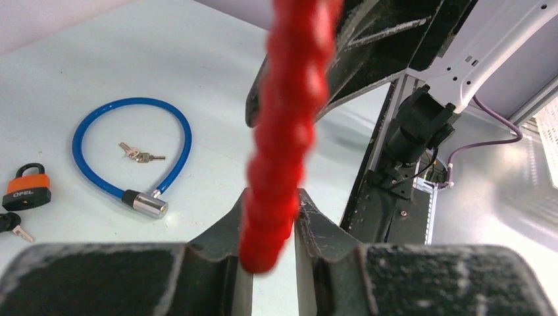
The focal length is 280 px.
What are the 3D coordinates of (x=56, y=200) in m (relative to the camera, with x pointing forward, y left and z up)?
(0.386, 0.310, -0.058)

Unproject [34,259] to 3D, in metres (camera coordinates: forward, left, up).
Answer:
(0.035, 0.031, -0.013)

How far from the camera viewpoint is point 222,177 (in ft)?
1.501

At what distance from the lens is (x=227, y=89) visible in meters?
0.592

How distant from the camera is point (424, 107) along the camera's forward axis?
43.8 cm

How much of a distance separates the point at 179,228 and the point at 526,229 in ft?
1.926

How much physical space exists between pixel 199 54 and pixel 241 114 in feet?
0.707

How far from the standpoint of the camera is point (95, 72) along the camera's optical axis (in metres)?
0.556

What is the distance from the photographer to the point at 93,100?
50.9 cm

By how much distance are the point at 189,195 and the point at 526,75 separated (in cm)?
75.5

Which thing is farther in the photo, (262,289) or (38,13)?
(38,13)

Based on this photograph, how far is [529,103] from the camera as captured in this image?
0.653 meters

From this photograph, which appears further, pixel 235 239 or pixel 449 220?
pixel 449 220

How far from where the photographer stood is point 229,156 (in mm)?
485

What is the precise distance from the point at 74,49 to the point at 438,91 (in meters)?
0.699

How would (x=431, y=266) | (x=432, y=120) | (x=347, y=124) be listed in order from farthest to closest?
(x=347, y=124) → (x=432, y=120) → (x=431, y=266)

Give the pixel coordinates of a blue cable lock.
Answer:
(131, 101)

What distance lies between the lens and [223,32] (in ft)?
2.380
